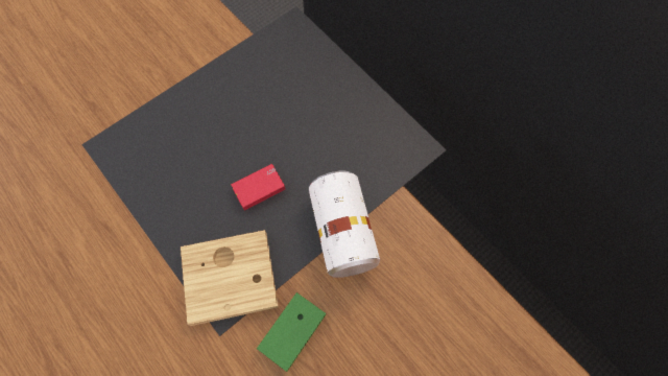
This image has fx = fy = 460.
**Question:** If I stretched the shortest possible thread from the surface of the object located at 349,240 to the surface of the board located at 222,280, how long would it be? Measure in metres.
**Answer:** 0.069

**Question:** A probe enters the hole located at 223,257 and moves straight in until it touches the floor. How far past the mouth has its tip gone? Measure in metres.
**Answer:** 0.013

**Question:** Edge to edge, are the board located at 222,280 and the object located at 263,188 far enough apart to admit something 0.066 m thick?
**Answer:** No

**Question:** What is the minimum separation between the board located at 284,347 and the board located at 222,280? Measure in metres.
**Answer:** 0.010

